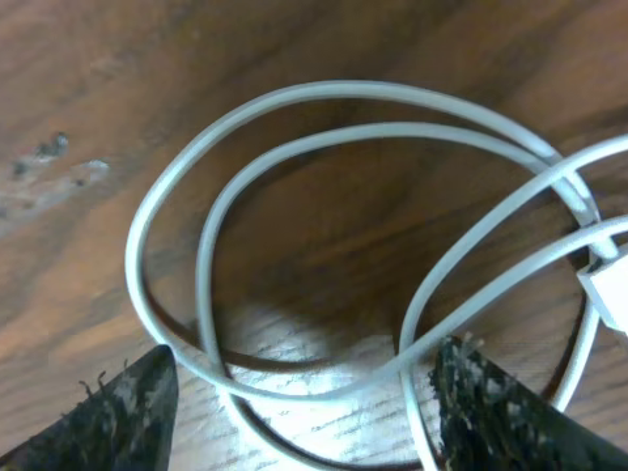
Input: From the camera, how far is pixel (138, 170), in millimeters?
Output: 104
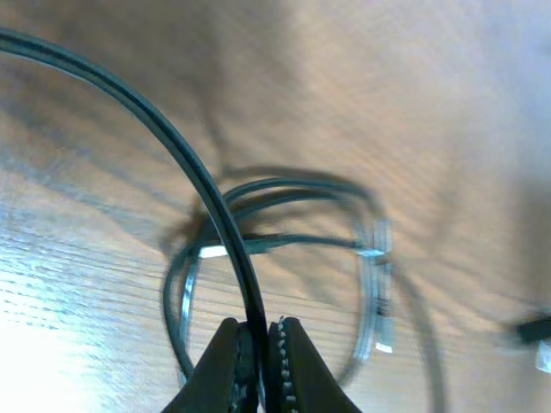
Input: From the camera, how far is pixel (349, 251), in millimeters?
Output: 233
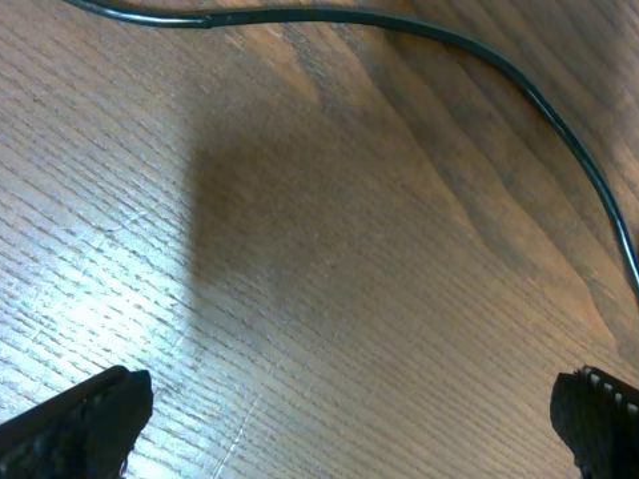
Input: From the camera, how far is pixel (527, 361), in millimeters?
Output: 172
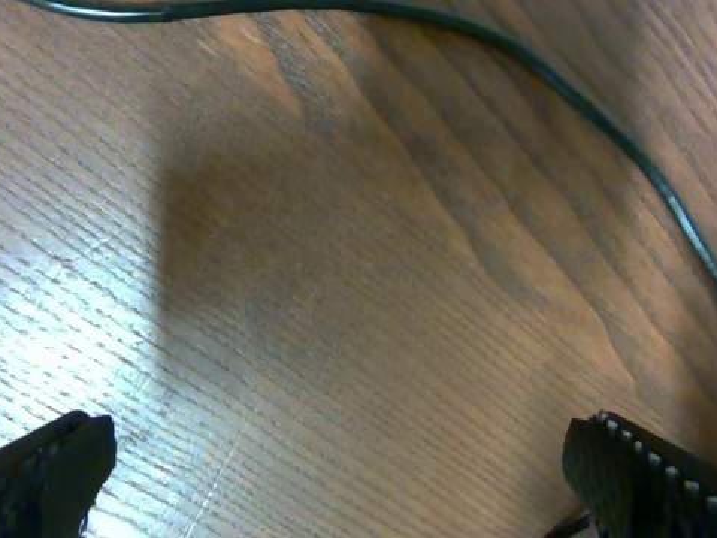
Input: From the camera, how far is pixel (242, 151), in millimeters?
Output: 141
